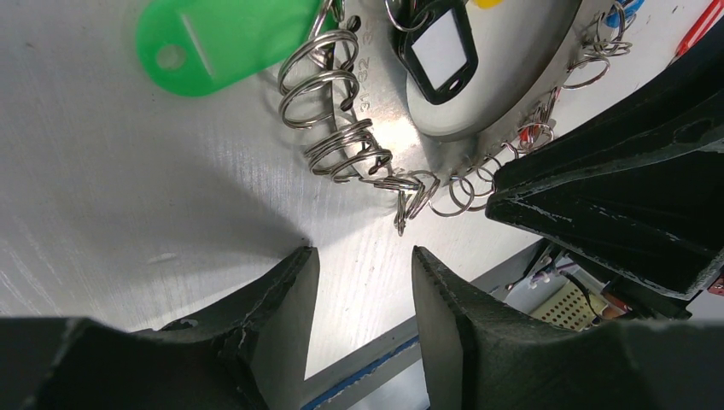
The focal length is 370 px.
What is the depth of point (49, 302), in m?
0.095
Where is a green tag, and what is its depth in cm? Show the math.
Position in the image: (209, 42)
Edge pixels: (137, 47), (296, 47)
Apparent span = 296 - 137 = 159 px
Real span ≈ 3.5 cm
Distance = focal length × real span / apparent span = 370 × 3.5 / 159 = 8.1 cm
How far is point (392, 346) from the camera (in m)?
0.319
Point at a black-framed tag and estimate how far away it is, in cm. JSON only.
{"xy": [435, 49], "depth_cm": 11.5}
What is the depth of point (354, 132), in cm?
11.8
